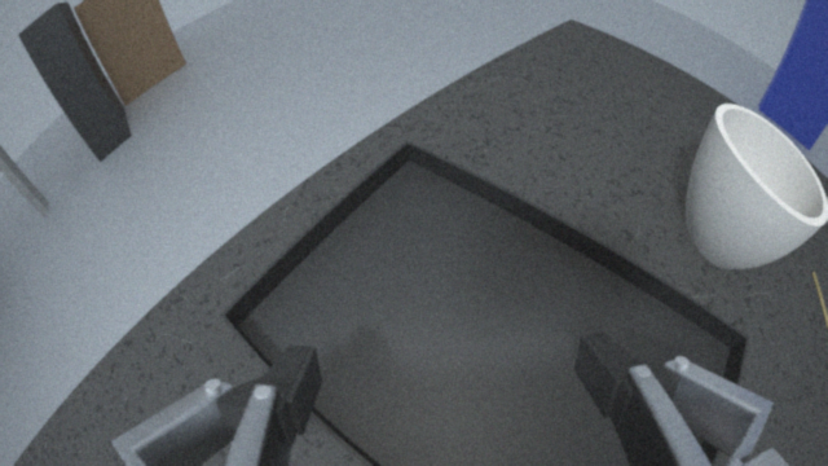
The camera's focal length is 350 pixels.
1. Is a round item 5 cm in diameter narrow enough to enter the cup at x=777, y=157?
Yes.
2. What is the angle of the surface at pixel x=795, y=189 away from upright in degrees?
4 degrees.
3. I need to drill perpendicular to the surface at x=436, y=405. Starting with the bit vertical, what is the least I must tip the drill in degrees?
0 degrees.
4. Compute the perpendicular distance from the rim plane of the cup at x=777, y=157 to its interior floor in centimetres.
7 cm.
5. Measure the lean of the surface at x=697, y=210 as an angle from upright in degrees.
18 degrees.
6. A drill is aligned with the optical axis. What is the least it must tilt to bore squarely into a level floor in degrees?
35 degrees.
